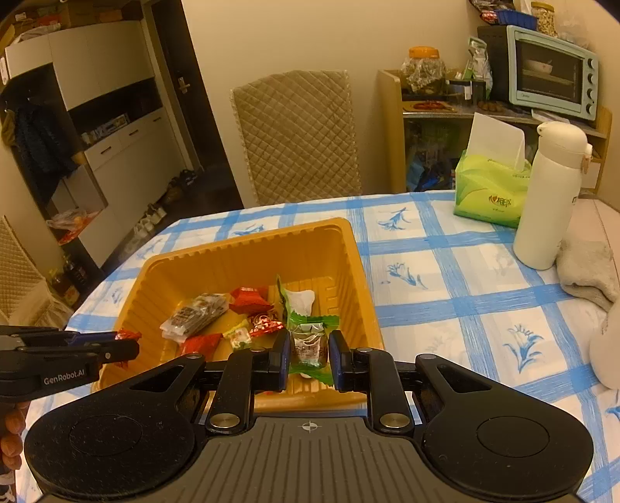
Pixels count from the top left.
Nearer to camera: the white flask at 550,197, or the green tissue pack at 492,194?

the white flask

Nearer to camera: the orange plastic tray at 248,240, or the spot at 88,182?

the orange plastic tray at 248,240

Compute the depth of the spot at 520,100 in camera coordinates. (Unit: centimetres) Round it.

66 cm

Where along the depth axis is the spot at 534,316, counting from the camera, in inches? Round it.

10 in

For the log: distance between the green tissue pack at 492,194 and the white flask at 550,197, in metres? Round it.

0.11 m

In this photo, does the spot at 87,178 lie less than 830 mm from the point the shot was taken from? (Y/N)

N

